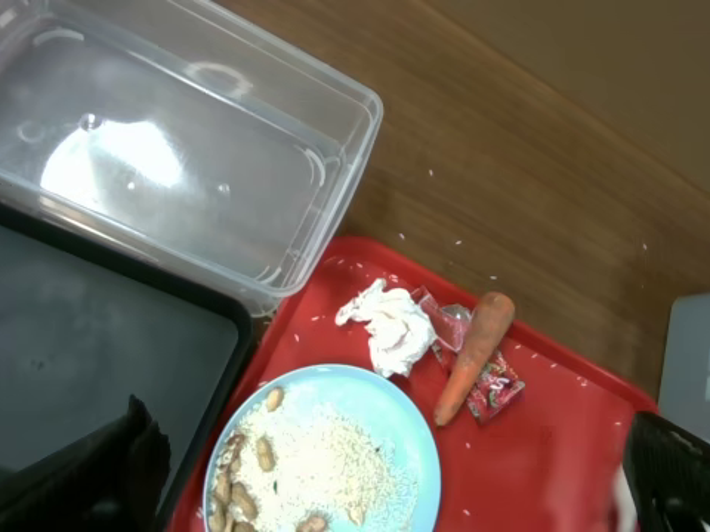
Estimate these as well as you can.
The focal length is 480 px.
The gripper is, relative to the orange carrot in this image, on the left.
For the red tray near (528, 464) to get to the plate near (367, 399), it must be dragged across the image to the left.
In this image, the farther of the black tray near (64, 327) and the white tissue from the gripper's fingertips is the black tray.
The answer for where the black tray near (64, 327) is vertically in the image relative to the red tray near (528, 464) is up.
